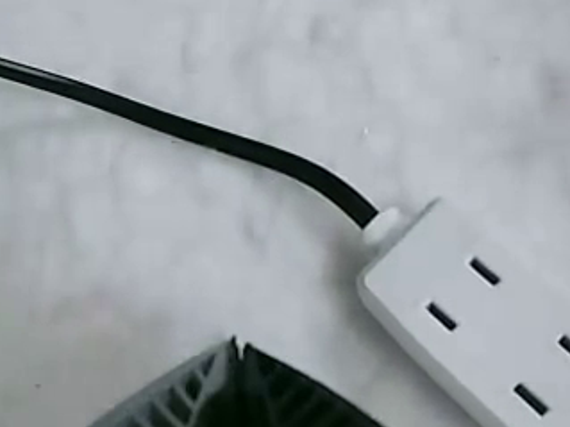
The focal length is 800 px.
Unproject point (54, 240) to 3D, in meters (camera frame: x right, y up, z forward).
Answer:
(-0.056, -0.007, 0.196)

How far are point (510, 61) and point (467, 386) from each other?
0.265ft

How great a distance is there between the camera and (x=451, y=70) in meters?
0.19

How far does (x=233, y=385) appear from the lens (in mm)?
119

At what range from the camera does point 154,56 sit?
0.21 meters

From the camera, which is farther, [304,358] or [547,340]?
[304,358]

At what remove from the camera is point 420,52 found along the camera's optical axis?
7.61 inches

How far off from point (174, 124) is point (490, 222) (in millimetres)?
79

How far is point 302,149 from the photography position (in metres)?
0.19

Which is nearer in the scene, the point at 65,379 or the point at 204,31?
the point at 65,379

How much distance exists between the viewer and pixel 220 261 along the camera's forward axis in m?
0.19

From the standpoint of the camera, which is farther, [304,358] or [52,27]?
[52,27]

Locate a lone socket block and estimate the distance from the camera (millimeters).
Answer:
(492, 329), 149 millimeters

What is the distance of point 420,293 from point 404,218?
26mm

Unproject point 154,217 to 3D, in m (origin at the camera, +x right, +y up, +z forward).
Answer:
(-0.031, -0.001, 0.193)

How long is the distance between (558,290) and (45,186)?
12.4 centimetres

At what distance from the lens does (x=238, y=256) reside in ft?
0.61

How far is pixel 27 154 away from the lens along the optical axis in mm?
206
